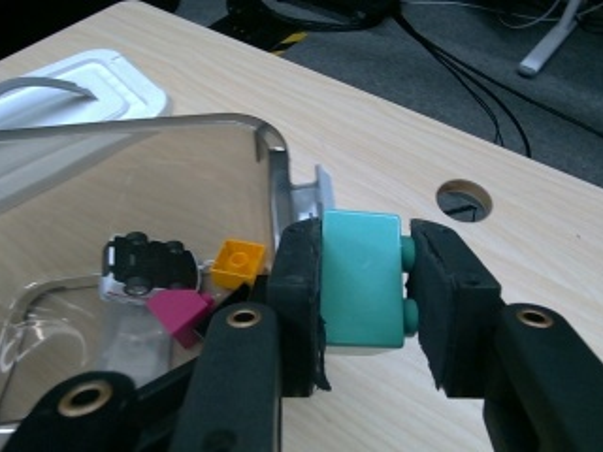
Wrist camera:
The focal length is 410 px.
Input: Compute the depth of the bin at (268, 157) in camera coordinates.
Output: approximately 220 mm
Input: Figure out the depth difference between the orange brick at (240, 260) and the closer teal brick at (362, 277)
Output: approximately 213 mm
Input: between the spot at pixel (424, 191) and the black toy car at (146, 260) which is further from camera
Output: the spot at pixel (424, 191)
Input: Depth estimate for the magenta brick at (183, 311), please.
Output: approximately 271 mm
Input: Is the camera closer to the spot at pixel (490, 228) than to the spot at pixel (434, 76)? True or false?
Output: true
